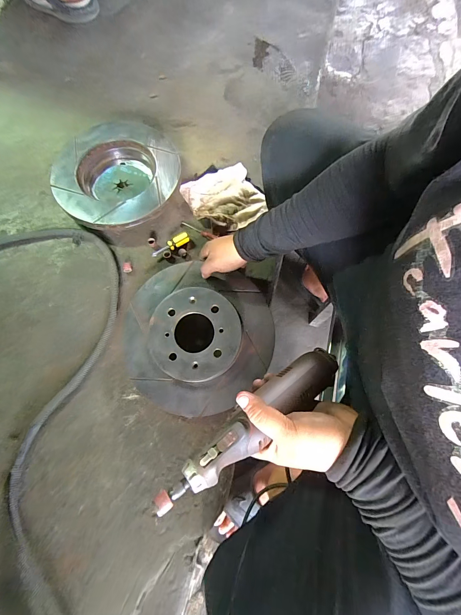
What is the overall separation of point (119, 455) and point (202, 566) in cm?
35.3

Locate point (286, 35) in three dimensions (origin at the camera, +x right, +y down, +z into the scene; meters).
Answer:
(0.155, -0.756, 0.799)

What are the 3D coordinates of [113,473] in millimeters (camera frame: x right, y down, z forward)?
(-182, 257, 449)

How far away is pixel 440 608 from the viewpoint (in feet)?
0.668

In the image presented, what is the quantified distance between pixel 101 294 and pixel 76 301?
47 mm

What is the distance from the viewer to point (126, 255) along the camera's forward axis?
22.49 inches

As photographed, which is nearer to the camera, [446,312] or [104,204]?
[446,312]

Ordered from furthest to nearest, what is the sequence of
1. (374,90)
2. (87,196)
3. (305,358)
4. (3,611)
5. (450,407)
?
1. (374,90)
2. (87,196)
3. (3,611)
4. (305,358)
5. (450,407)

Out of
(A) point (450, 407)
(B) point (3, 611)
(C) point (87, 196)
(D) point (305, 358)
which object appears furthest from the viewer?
(C) point (87, 196)

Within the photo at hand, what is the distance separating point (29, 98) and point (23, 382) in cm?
69.8

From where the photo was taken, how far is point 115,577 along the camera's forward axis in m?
0.407

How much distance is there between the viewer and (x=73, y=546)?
415 millimetres

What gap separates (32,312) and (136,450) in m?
0.312

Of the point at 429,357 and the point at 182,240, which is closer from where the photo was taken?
the point at 429,357

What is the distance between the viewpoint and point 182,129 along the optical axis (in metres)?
0.685

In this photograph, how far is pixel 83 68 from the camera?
2.428 feet

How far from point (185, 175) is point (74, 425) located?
1.743ft

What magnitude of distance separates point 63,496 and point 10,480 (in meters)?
0.088

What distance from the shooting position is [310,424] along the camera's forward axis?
0.822ft

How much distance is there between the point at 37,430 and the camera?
46.2cm

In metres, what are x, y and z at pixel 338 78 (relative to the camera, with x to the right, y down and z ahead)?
(0.416, -0.884, 1.112)

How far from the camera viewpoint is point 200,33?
797 millimetres

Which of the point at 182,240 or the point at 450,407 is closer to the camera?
the point at 450,407
